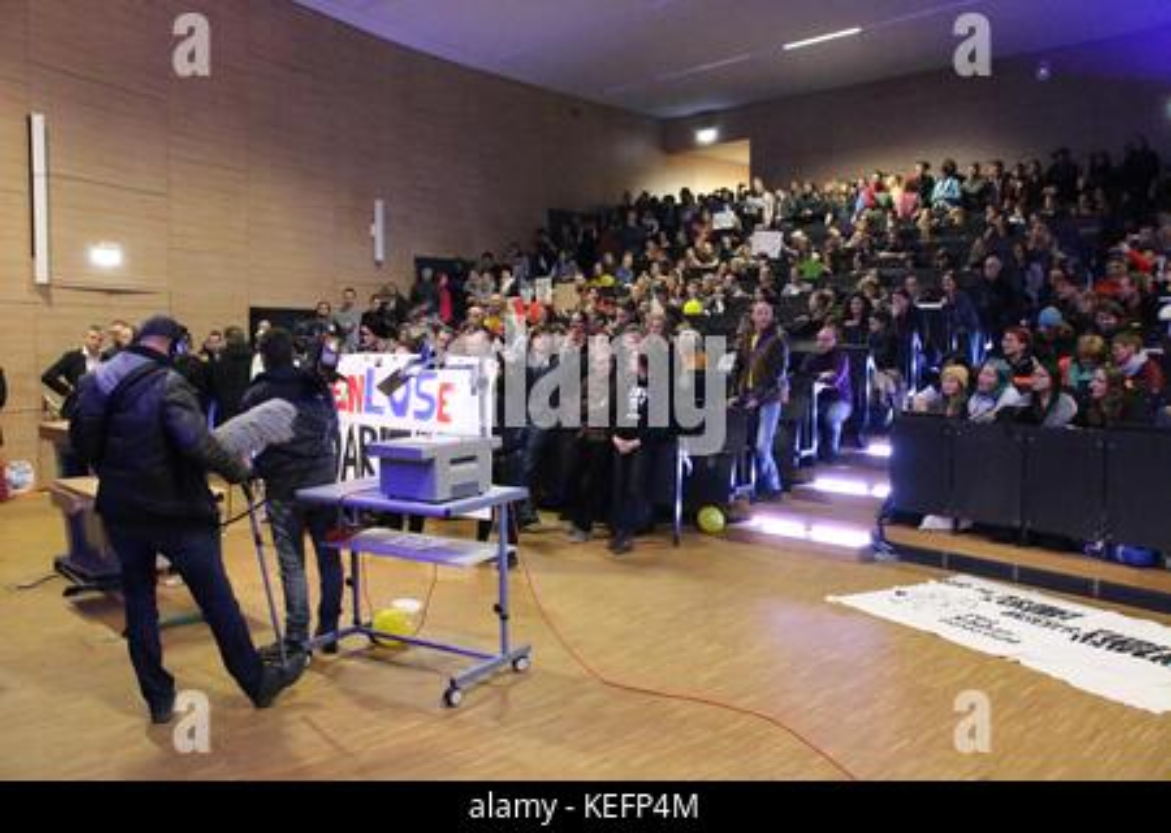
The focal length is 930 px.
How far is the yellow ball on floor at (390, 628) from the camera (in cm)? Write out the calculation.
Opposite edges: (391, 607), (391, 648)
Physical span ≈ 20.8 cm
Apparent span = 648 - 607 = 41 px
Distance = focal length · physical span / apparent span = 930 · 20.8 / 41 = 471.8 cm
